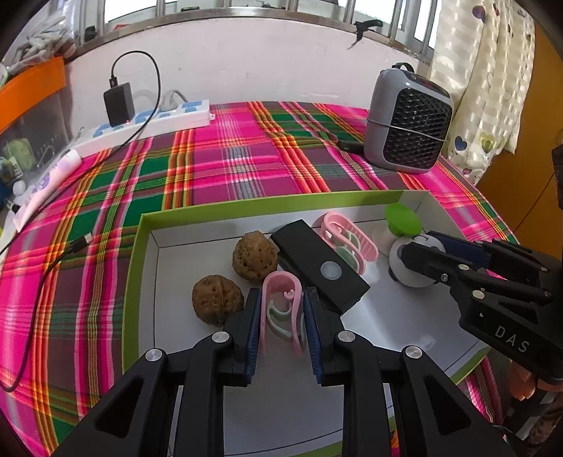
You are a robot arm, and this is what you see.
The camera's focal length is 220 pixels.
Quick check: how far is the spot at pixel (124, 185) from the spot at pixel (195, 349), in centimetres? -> 20.8 cm
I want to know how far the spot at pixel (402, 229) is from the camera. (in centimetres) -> 14.2 cm
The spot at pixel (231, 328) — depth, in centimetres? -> 8.2 cm
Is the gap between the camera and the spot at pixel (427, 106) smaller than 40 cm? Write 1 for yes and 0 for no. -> 1
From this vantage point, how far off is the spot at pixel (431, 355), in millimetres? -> 107 mm
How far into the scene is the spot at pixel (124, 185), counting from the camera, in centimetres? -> 19.3 cm
